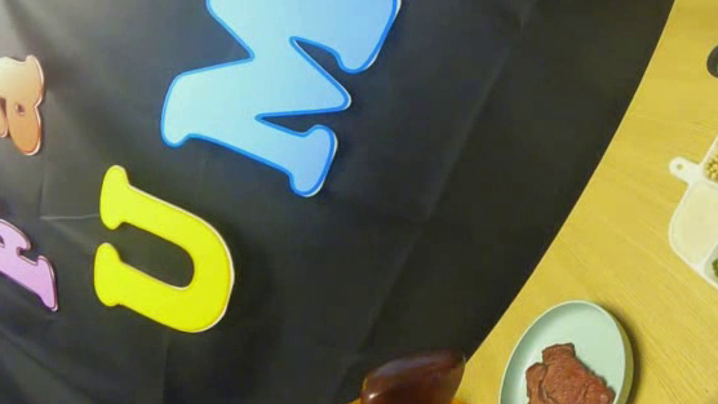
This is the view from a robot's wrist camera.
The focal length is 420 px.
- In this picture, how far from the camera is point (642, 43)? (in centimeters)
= 46.0
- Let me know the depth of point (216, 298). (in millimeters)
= 674
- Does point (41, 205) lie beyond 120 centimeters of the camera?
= No.
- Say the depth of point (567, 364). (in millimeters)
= 371
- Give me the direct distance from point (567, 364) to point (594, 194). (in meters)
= 0.262
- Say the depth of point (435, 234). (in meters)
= 0.605
